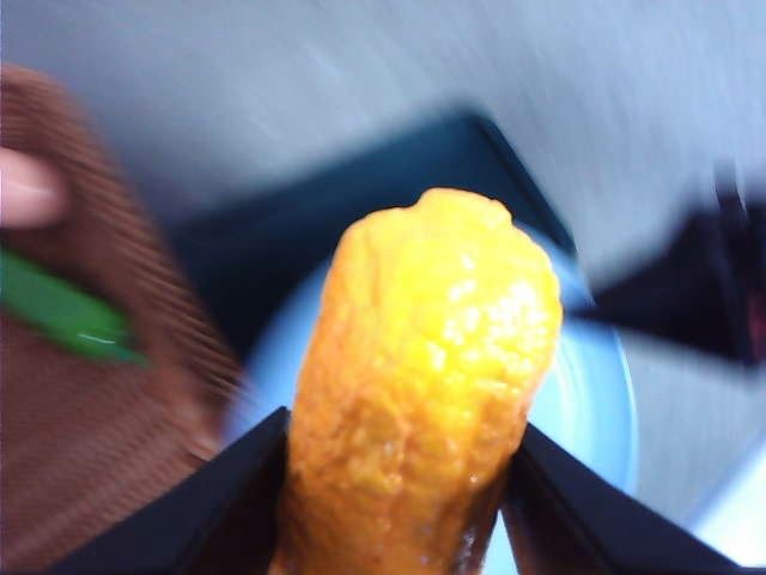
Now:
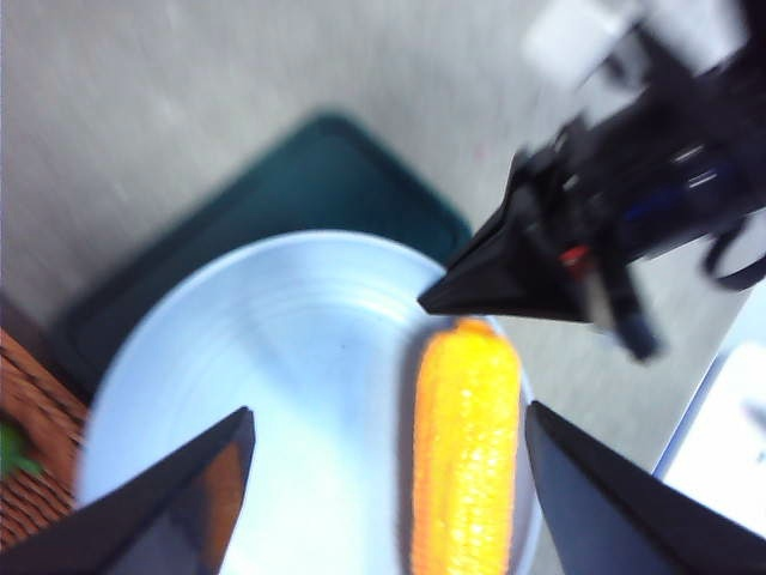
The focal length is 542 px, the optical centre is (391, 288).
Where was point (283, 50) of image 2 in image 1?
[439, 35]
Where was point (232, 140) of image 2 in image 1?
[375, 108]
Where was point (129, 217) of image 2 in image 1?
[266, 154]
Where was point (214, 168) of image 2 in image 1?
[353, 130]
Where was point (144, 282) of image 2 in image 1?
[268, 220]
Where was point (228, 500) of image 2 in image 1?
on the gripper
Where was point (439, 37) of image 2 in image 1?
[586, 63]
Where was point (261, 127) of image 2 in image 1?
[403, 103]
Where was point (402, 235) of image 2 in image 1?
hidden
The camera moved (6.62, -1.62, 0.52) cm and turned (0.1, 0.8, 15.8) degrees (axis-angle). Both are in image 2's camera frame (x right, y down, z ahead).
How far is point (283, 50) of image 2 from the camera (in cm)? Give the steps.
Match in image 1: (439, 35)
Lens distortion: small
Without the rotation = (439, 35) rotated by (-0.1, -0.8, -15.8) degrees = (361, 34)
Parallax in x = 361 - 283 = 78 px
Pixels from centre = 361 - 391 = -30 px
Depth = (focal length * move right - pixels from centre * move ahead) / parallax = (542 * 6.62 - (-30) * 0.52) / 78 = (3588.04 - (-15.6)) / 78 = 3603.64 / 78 = 46.2 cm
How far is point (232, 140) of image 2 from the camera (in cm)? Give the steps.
Match in image 1: (375, 108)
Lens distortion: small
Without the rotation = (375, 108) rotated by (-0.1, -0.8, -15.8) degrees = (319, 121)
Parallax in x = 319 - 232 = 87 px
Pixels from centre = 319 - 391 = -72 px
Depth = (focal length * move right - pixels from centre * move ahead) / parallax = (542 * 6.62 - (-72) * 0.52) / 87 = (3588.04 - (-37.44)) / 87 = 3625.48 / 87 = 41.7 cm
